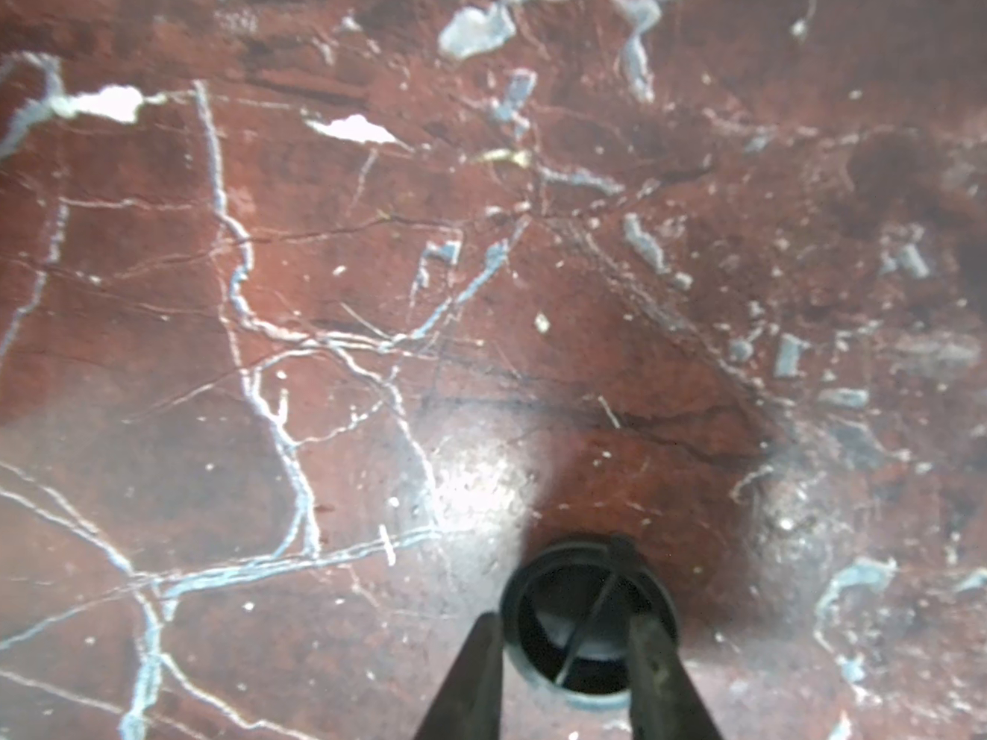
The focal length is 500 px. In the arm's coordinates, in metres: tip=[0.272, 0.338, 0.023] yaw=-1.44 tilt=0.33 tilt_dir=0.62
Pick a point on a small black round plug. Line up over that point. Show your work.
Small black round plug: pixel (587, 617)
Going straight down, the gripper lands at: (572, 607)
Offset right in the picture ≈ 0.004 m
Offset up in the picture ≈ -0.002 m
Picture right, in the arm's axes = (cos(yaw), sin(yaw)) = (cos(-1.44), sin(-1.44)) = (0.130, -0.991)
Picture up, in the arm's axes = (-sin(yaw), cos(yaw)) = (0.991, 0.130)
Move = offset right · picture right + offset up · picture up = 0.004 · (0.130, -0.991) + (-0.002) · (0.991, 0.130) = (-0.001, -0.004) m
Target = tip + move = (0.272, 0.338) + (-0.001, -0.004) = (0.271, 0.334) m
Distance to move = √((-0.001)² + (-0.004)²) = 0.004 m
Lined up already (within 0.02 m)? 0.004 < 0.02, so yes
